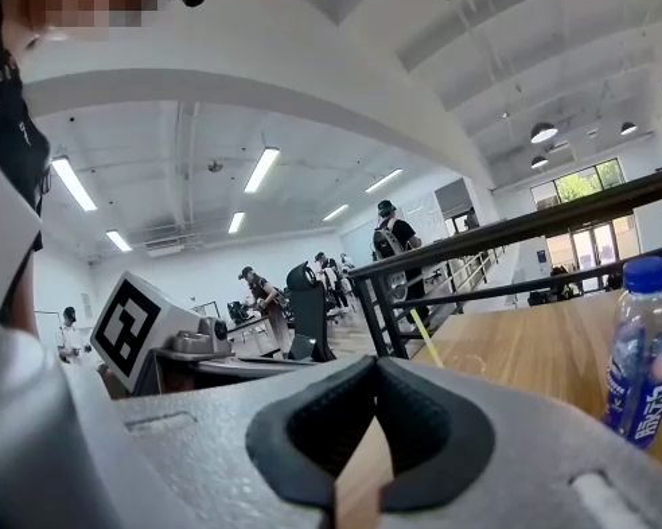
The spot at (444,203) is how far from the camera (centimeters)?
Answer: 540
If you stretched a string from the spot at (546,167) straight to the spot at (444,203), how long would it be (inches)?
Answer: 148
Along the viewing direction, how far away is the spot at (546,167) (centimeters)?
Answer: 376
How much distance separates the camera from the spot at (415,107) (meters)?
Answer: 2.24
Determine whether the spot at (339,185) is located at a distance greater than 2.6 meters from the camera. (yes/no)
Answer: yes
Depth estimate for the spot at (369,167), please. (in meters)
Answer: 5.69
